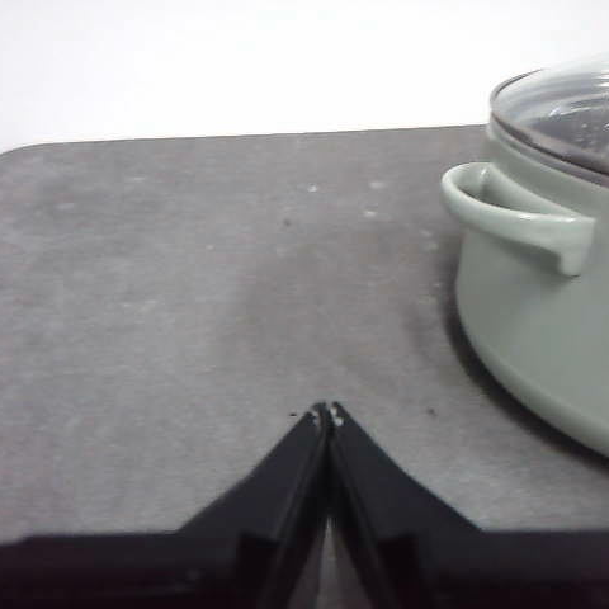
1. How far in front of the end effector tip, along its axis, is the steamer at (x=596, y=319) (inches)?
3.8 inches
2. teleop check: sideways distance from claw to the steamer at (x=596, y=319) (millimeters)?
106 millimeters right
